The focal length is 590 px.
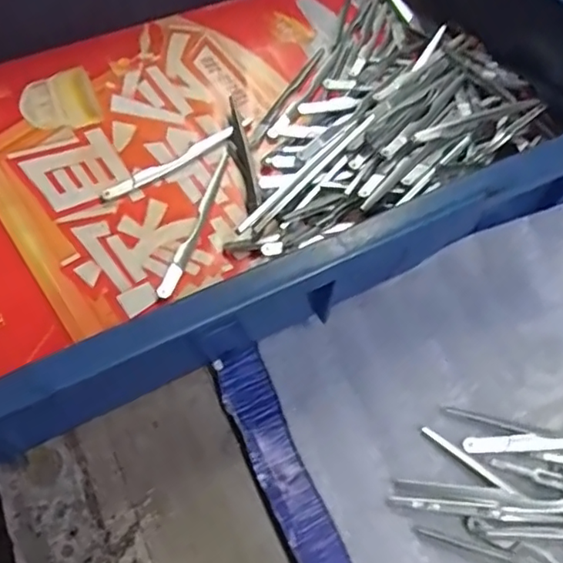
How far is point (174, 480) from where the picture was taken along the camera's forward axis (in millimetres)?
261

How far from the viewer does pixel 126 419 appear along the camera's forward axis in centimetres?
27.6

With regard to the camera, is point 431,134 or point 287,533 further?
point 431,134

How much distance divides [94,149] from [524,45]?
27.7cm

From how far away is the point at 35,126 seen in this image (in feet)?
1.181

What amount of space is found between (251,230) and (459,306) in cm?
11.5

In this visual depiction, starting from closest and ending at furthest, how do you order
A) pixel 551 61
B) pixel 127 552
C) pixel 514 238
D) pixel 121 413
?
1. pixel 127 552
2. pixel 121 413
3. pixel 514 238
4. pixel 551 61

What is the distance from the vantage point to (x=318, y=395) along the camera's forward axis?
0.922 feet

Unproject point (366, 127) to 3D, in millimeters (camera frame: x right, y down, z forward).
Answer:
(49, -89, 344)

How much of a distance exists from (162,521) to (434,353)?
0.490ft

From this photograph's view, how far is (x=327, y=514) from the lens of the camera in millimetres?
254

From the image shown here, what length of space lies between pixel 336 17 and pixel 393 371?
0.273 meters

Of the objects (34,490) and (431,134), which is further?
(431,134)

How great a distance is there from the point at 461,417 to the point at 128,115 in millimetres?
260

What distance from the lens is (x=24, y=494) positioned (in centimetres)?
25.4

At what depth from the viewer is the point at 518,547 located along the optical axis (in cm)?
24.6

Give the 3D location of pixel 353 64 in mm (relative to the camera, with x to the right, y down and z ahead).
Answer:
(49, -146, 398)

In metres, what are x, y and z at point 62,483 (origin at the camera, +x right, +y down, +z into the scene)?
(-0.095, 0.087, 0.258)

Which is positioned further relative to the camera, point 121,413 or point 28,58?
point 28,58

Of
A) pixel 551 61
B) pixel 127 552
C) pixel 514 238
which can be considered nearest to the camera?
pixel 127 552

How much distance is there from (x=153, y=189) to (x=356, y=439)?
0.177m

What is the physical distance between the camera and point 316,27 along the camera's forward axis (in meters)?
0.423

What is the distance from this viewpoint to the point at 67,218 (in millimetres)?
327
